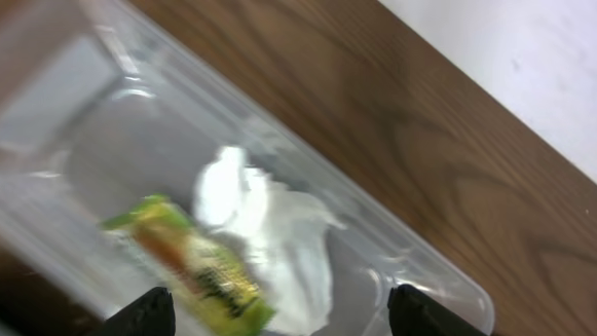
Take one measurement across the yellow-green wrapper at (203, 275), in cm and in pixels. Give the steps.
Real size ≈ 13.0 cm
Edge pixels: (133, 210), (260, 329)
Size in pixels = sqrt((260 - 133)^2 + (329 - 210)^2) = 174 px
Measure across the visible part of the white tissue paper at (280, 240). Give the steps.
Real size ≈ 15.8 cm
Edge pixels: (221, 149), (328, 313)
Size in pixels = sqrt((328 - 221)^2 + (313 - 149)^2) = 196 px
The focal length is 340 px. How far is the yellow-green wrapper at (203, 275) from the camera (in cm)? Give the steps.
Distance = focal length * real size / size in pixels = 340 * 13.0 / 174 = 25.4 cm
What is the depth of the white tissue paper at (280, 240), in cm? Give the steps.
Distance = focal length * real size / size in pixels = 340 * 15.8 / 196 = 27.4 cm
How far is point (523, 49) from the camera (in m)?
0.287
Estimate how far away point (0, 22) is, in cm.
27.9
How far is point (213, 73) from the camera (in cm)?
30.3
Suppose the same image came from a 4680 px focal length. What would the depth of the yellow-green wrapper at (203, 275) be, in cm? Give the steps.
Distance = focal length * real size / size in pixels = 4680 * 13.0 / 174 = 349.7 cm
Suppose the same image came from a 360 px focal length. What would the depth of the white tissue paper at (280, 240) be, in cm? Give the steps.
Distance = focal length * real size / size in pixels = 360 * 15.8 / 196 = 29.0 cm
